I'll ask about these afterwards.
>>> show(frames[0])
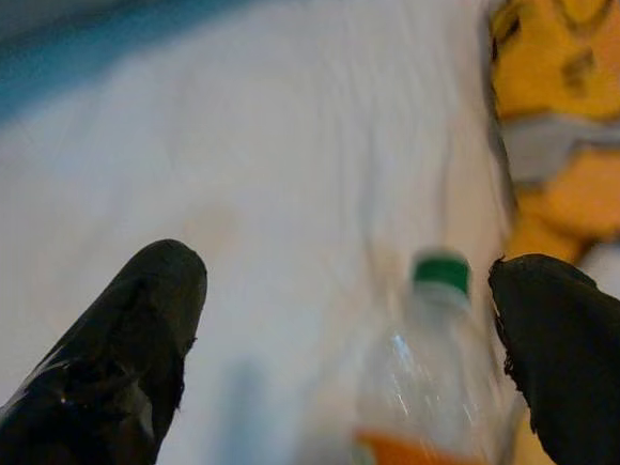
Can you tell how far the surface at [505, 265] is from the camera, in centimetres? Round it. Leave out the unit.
10
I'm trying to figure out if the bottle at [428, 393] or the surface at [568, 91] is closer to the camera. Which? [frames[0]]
bottle at [428, 393]
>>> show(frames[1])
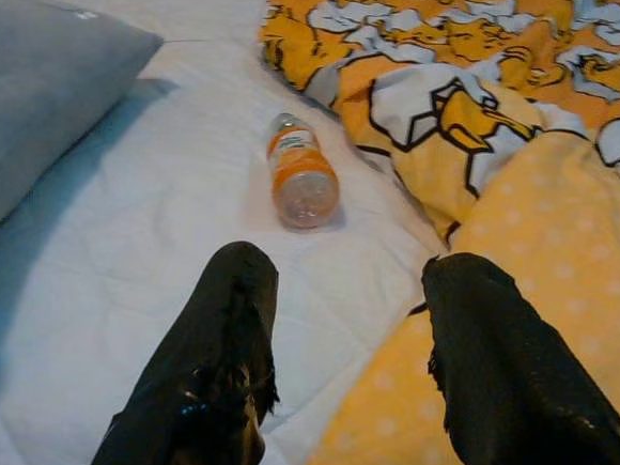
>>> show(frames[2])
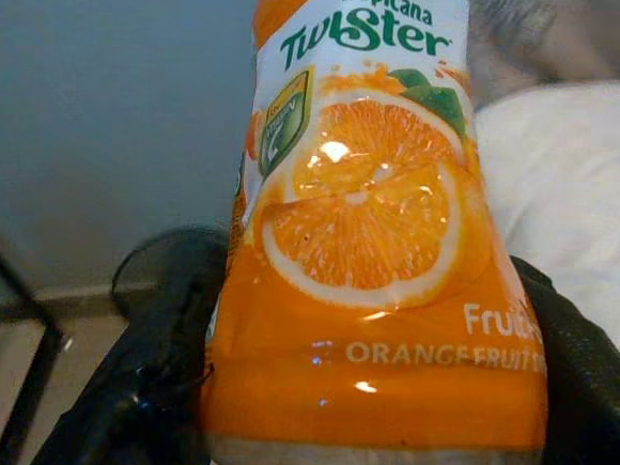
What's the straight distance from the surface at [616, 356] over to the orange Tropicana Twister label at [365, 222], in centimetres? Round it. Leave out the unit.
4
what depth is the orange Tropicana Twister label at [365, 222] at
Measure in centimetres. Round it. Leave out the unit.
6
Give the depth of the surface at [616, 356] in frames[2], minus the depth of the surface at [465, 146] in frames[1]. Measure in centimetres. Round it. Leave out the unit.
-31
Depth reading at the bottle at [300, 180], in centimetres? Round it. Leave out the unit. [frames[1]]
35
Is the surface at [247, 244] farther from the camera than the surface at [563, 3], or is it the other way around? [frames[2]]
surface at [563, 3]
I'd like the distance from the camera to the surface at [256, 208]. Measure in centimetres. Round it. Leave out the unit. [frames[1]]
40
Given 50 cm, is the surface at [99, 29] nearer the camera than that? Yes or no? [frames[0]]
yes
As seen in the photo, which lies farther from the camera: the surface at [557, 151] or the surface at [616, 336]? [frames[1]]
surface at [557, 151]
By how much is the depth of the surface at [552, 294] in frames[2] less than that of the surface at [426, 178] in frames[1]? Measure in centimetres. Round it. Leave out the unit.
31
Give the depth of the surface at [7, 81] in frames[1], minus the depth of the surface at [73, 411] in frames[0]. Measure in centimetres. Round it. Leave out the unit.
28
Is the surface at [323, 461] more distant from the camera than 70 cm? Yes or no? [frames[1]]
no
